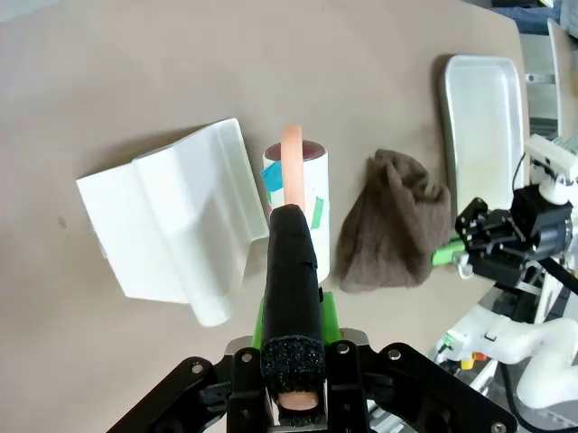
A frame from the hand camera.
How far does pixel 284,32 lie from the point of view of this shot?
26.4 centimetres.
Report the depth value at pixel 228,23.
23.5 centimetres.
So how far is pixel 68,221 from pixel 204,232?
12.3 centimetres.
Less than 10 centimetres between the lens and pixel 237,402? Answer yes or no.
Yes.
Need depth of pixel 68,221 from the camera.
20.7 centimetres.
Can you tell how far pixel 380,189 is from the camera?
34.7 centimetres.
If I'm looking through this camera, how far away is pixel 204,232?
18.3 centimetres.
